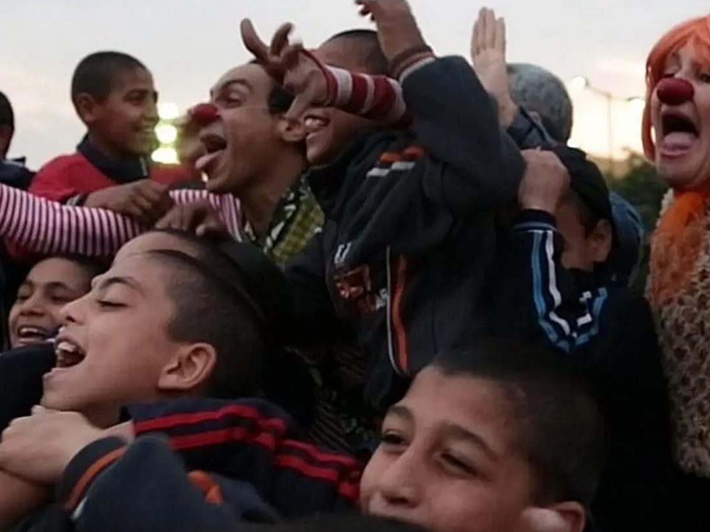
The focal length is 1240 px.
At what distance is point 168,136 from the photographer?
4578mm

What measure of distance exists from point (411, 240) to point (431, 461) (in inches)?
20.0

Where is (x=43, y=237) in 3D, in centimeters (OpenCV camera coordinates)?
(-83, -8, 328)

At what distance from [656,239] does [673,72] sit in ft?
1.04

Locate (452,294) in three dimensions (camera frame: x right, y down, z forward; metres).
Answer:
(0.17, 0.05, 2.18)

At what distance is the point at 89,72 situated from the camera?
175 inches

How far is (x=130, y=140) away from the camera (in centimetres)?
441

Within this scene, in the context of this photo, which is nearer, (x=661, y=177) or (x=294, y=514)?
(x=294, y=514)

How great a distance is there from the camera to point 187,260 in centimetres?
238

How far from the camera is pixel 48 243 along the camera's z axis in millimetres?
3285

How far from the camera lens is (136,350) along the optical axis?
2.24 m

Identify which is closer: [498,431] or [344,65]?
[498,431]

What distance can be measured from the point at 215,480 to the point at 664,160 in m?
1.04

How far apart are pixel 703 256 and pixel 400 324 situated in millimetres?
540

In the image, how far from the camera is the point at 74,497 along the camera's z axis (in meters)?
1.54

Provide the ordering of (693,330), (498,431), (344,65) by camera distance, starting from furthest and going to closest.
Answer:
1. (344,65)
2. (693,330)
3. (498,431)

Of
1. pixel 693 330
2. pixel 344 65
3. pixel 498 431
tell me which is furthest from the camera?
pixel 344 65

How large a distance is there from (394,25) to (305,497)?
86 cm

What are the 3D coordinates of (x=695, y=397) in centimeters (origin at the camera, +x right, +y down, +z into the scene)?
(57, 22, 212)

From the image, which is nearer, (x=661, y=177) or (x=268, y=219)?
(x=661, y=177)

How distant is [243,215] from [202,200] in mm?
120

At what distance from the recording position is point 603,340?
2.13 meters

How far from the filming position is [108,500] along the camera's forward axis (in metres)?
1.47
